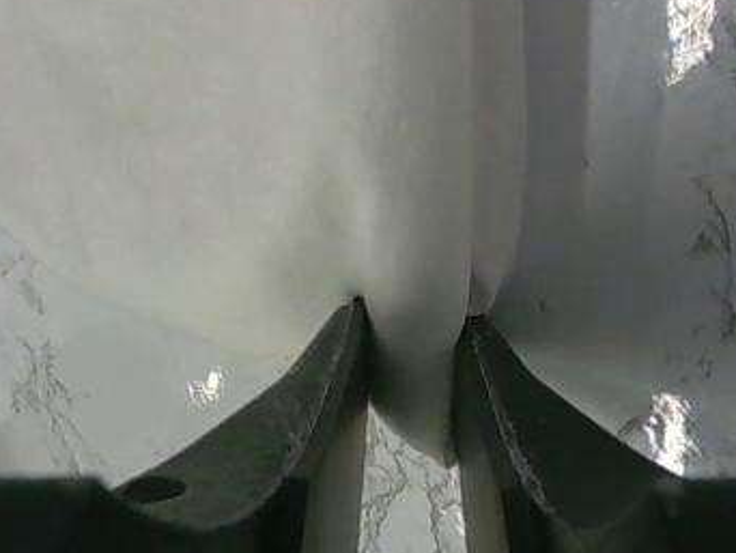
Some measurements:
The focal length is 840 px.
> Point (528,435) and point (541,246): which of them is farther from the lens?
Point (541,246)
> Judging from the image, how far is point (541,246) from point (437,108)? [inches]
Roughly 1.1 inches
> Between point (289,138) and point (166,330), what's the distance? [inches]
Roughly 3.9 inches
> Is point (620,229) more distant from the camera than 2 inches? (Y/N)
Y
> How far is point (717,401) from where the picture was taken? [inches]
Roughly 4.9 inches
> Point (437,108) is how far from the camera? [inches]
Roughly 4.8 inches
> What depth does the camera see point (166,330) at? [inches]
Roughly 9.2 inches
